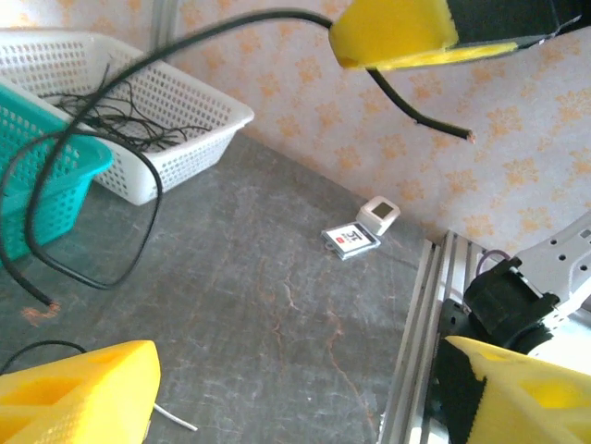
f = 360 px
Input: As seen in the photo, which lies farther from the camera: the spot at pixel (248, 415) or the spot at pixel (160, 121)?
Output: spot at pixel (160, 121)
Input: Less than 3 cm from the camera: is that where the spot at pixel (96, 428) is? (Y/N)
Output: N
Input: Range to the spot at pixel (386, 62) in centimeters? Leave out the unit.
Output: 12.4
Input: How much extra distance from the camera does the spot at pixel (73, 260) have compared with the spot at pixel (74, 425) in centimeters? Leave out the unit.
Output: 32.6
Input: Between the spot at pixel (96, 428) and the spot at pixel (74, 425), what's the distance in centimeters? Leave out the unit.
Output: 0.7
